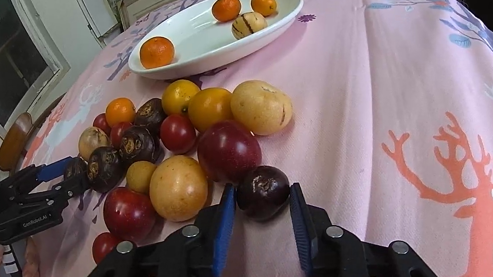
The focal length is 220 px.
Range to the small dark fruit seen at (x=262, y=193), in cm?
11.3 centimetres
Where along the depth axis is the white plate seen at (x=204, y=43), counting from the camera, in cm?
28.7 centimetres
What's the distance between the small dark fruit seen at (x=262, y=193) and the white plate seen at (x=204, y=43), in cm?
24.9 centimetres
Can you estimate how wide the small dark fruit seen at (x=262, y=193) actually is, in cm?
2.6 centimetres
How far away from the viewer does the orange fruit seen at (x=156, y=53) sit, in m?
0.237 metres
